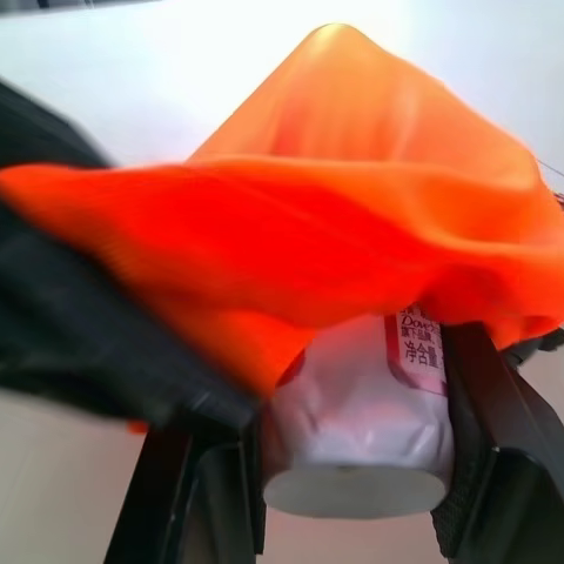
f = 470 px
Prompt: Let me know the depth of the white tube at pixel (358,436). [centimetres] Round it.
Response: 6 centimetres

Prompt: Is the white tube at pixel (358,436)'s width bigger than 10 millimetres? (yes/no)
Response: yes

